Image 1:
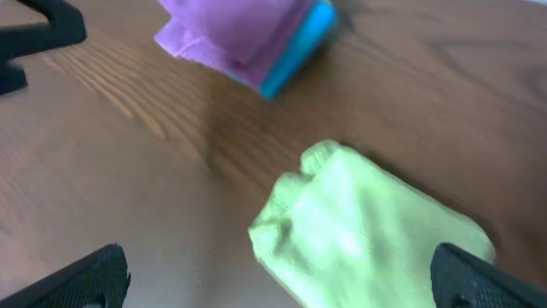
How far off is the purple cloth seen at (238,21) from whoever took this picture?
30 cm or so.
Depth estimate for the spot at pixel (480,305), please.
I'd estimate 7 cm.
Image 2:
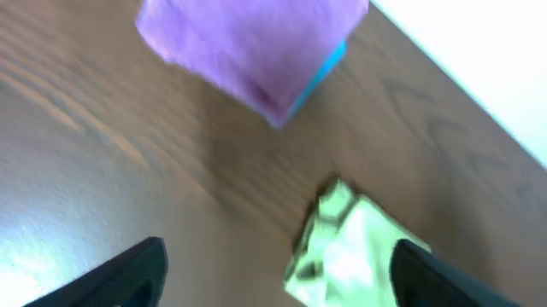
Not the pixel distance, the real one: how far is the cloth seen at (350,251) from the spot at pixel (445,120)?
My estimate is 28 cm.
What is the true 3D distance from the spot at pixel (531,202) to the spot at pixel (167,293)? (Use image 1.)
Approximately 32 cm.
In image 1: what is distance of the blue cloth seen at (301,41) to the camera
Looks like 33 cm.
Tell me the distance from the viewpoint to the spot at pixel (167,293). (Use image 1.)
Somewhere near 28 cm.
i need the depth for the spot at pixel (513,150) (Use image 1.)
The spot at pixel (513,150) sits about 28 cm away.
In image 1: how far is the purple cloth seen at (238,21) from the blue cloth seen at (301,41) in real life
Roughly 7 cm.
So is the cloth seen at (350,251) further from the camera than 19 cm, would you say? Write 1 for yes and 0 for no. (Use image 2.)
1
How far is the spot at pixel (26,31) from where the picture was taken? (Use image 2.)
Estimated at 22 cm.
